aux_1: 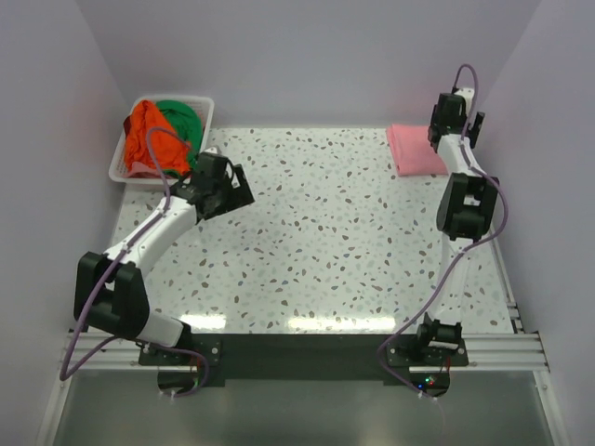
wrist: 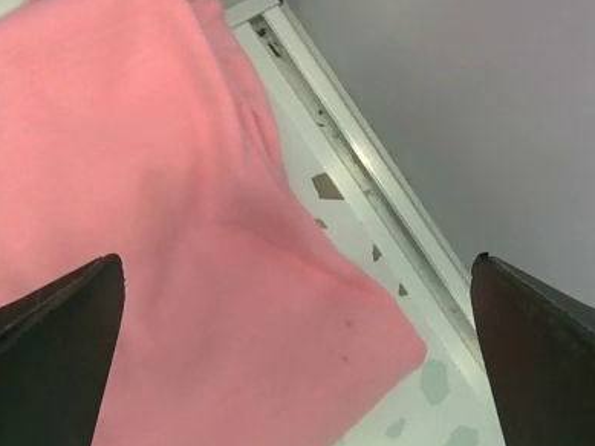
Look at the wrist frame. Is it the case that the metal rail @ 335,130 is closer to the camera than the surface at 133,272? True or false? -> false
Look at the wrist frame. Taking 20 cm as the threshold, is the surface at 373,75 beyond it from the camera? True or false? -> true
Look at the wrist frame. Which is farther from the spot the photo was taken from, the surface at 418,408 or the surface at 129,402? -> the surface at 418,408
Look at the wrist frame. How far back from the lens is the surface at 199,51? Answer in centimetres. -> about 23.5 cm
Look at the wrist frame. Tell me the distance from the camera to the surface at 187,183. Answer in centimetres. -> about 23.5 cm
